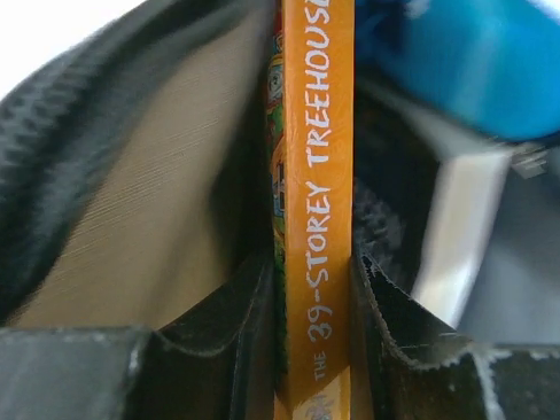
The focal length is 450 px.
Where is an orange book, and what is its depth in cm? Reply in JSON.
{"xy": [311, 71], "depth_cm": 10.8}
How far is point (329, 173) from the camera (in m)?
0.112
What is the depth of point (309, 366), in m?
0.116
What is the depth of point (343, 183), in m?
0.114
